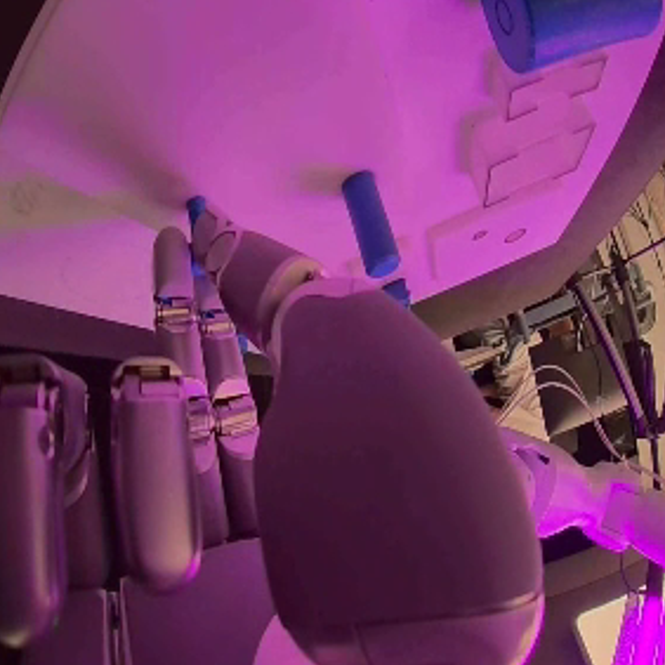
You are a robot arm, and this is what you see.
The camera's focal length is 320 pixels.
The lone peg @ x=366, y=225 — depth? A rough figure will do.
138 mm
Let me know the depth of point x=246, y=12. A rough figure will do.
75 mm
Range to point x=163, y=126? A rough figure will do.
96 mm
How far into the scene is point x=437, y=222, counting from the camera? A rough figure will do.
224 mm
